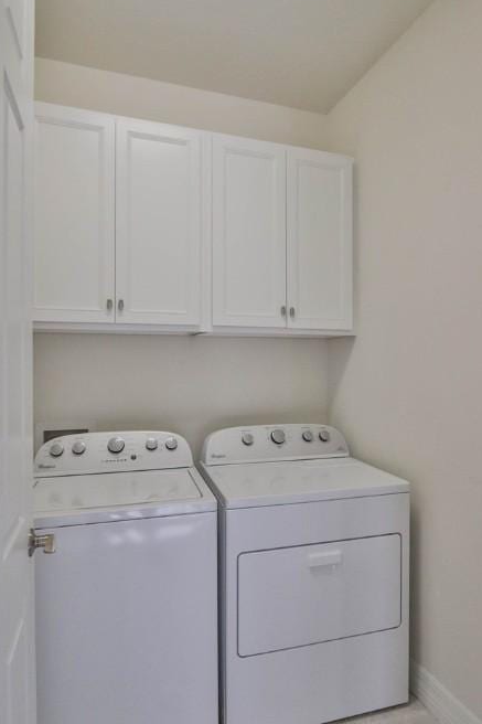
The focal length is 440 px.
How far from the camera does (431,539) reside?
5.47 ft

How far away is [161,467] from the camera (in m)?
1.94

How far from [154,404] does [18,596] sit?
1238 millimetres

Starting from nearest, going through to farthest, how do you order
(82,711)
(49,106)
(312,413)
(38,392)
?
1. (82,711)
2. (49,106)
3. (38,392)
4. (312,413)

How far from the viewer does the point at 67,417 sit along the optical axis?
6.73 ft

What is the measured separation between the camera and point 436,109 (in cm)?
161

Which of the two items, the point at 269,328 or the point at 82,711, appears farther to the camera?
the point at 269,328

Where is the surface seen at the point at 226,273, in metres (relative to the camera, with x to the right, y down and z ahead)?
(-0.06, -0.39, 1.95)

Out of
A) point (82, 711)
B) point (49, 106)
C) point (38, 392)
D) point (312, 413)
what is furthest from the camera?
point (312, 413)

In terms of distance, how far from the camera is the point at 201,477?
1892 millimetres

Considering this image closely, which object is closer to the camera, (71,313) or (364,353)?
(71,313)

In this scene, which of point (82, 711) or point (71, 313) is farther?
point (71, 313)

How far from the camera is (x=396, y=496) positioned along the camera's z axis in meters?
1.67

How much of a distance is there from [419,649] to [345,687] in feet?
1.15

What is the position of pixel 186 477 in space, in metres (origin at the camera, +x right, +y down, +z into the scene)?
(-0.22, 0.47, 1.82)

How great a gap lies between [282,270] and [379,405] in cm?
76

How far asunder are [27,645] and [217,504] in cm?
67

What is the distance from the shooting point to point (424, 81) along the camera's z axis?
167cm

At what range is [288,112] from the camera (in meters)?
2.37

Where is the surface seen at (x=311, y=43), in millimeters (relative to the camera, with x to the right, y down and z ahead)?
(304, -1366, 1855)

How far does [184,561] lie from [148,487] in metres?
0.31

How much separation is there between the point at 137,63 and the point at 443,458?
2.15 metres

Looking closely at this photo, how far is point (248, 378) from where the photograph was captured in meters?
2.33
